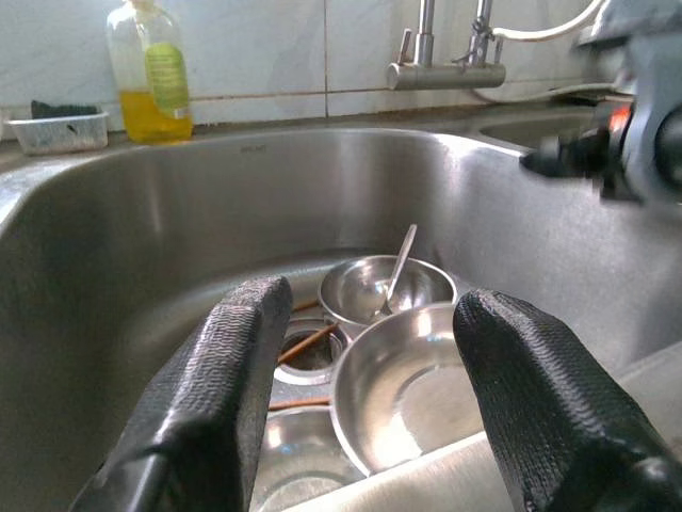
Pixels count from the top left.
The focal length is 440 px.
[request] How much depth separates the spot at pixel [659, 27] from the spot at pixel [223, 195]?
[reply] by 30.2 cm
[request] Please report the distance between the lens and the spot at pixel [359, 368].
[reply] Around 39.7 cm.
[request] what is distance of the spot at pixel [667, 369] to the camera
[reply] 15.0 cm or so.
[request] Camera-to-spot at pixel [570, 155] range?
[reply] That's 24.7 cm.
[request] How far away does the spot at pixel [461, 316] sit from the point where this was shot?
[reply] Roughly 10.1 cm from the viewpoint.
